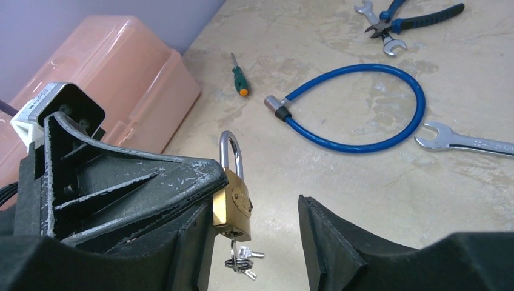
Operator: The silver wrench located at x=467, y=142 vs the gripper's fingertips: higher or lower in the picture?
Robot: The silver wrench located at x=467, y=142 is higher in the picture.
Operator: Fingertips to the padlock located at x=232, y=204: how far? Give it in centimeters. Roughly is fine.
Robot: The gap is 2 centimeters.
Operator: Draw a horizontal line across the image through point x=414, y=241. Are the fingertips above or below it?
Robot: The fingertips appear above point x=414, y=241 in the image.
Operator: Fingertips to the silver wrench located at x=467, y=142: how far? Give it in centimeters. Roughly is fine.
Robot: The gap is 33 centimeters.
